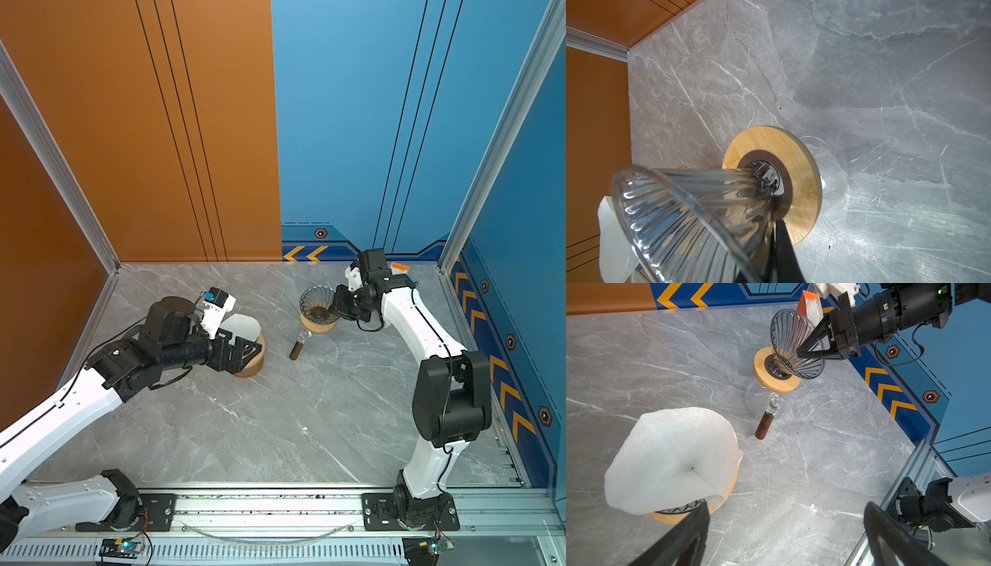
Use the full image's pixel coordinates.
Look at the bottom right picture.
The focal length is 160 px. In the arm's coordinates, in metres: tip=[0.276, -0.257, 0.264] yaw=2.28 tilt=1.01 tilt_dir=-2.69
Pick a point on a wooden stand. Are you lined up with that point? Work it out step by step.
Wooden stand: pixel (664, 519)
Going straight down, the gripper lands at: (736, 513)
Offset right in the picture ≈ -0.092 m
Offset up in the picture ≈ -0.004 m
Picture right, in the arm's axes = (cos(yaw), sin(yaw)) = (cos(2.28), sin(2.28)) = (-0.651, 0.759)
Picture up, in the arm's axes = (-sin(yaw), cos(yaw)) = (-0.759, -0.651)
Move = offset right × picture right + offset up × picture up = -0.092 × (-0.651, 0.759) + (-0.004) × (-0.759, -0.651) = (0.063, -0.067) m
Target = tip + move = (0.276, -0.257) + (0.063, -0.067) = (0.339, -0.324) m
Distance to move = √(0.063² + (-0.067)²) = 0.092 m
Lined up (within 0.02 m)? 0.092 ≥ 0.02, so no
